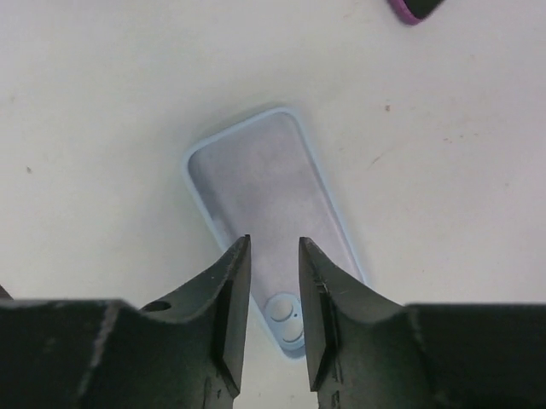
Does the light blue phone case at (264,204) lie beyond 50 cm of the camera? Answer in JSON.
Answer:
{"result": false}
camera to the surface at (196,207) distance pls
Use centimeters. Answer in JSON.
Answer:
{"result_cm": 19.1}
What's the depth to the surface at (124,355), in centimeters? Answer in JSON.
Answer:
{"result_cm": 3.6}
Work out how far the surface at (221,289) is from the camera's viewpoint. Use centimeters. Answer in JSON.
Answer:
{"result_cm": 8.9}
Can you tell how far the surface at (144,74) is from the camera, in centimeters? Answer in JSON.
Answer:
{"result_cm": 17.6}
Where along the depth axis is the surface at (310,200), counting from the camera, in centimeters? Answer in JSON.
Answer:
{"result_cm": 21.4}
